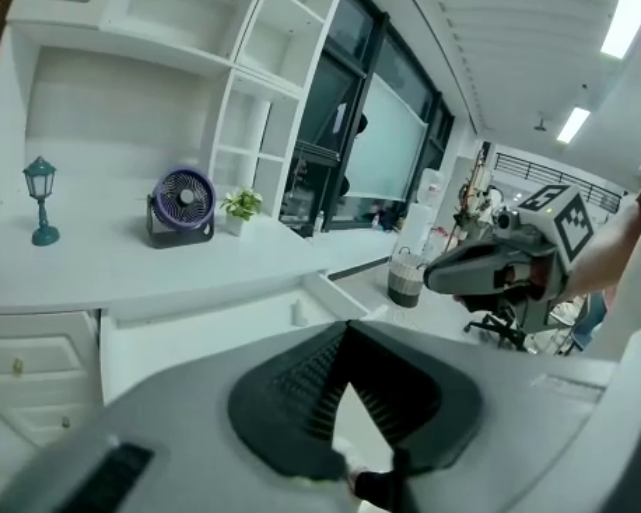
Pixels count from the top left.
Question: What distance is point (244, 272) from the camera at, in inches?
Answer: Roughly 19.5 inches.

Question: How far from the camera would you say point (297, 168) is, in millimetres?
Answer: Roughly 1591 millimetres.

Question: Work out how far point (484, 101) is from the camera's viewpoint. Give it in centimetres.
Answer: Roughly 227.6 centimetres.

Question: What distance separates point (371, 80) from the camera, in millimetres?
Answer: Roughly 1502 millimetres.

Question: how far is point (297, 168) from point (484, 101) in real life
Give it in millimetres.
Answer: Roughly 3442 millimetres.

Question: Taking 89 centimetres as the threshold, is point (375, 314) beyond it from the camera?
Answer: No.

